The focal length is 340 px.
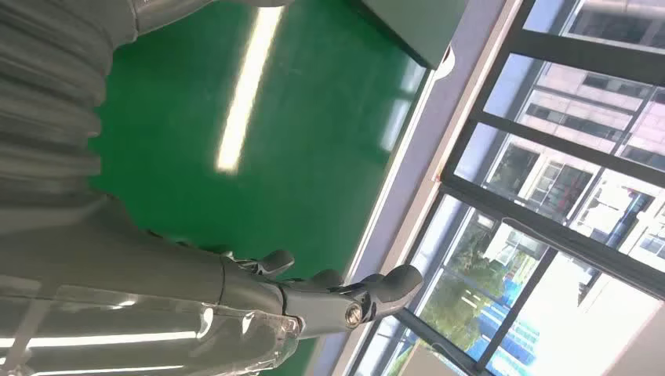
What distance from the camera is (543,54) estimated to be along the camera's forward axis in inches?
93.11

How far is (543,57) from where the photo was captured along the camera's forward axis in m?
2.362

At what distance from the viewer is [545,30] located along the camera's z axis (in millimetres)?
2367

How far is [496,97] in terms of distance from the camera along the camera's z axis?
2.491m

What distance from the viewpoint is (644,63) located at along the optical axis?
208.8 cm

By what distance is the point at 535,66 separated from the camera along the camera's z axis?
7.819 ft

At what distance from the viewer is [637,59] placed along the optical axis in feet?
6.904

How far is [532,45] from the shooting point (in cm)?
240.2

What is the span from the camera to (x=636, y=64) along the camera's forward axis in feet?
6.910
